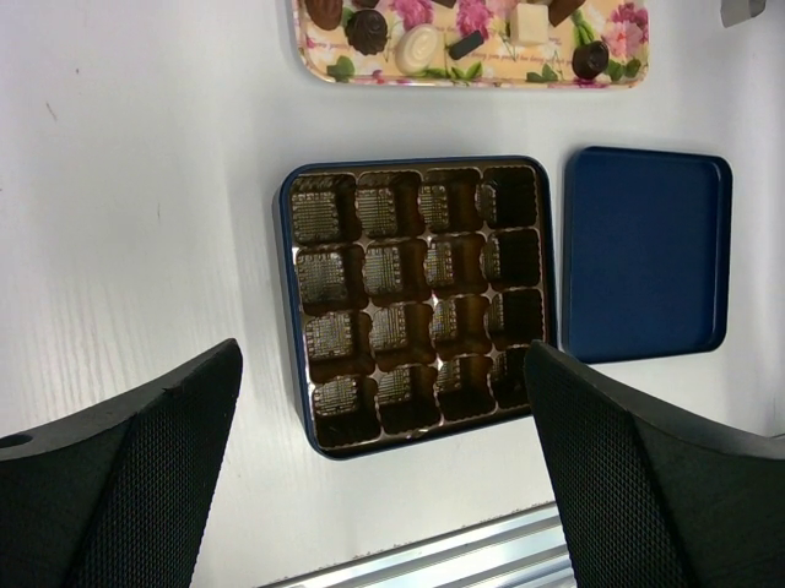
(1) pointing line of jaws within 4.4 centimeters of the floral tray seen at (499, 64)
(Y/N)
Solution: N
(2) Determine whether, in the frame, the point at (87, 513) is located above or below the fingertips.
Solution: below
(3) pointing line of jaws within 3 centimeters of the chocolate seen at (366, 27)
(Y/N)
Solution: Y
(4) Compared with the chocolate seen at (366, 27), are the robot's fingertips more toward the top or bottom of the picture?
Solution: bottom
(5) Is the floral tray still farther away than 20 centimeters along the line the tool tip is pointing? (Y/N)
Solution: Y
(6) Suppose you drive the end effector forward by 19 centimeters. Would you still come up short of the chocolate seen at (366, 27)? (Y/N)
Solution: Y
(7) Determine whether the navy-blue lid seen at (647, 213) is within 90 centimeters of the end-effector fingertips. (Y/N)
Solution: Y
